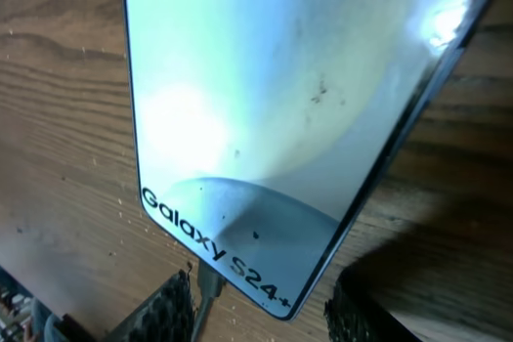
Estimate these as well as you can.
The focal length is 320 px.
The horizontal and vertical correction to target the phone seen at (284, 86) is 0.003 meters to the right and 0.060 meters up.
